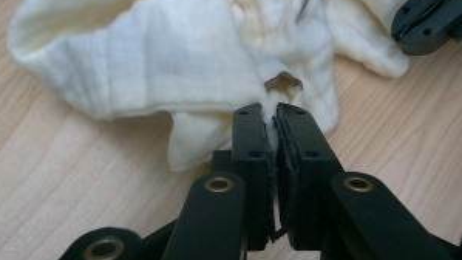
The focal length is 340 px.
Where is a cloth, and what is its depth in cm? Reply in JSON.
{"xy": [189, 33], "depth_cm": 11.8}
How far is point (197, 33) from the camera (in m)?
0.118
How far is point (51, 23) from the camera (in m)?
0.116
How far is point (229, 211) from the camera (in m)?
0.067
